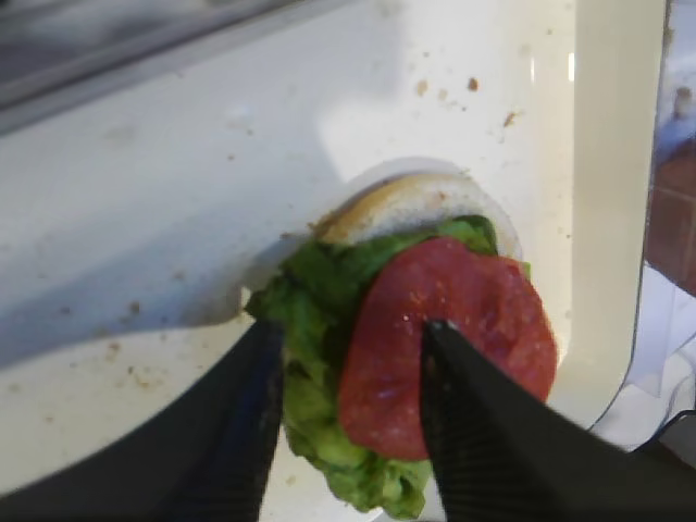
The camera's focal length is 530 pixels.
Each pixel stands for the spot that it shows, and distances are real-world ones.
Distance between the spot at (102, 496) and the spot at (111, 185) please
About 71 millimeters
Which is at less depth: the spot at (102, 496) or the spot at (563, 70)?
The spot at (102, 496)
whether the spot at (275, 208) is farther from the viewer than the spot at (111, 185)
Yes
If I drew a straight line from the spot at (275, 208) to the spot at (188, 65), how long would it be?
About 40 millimeters
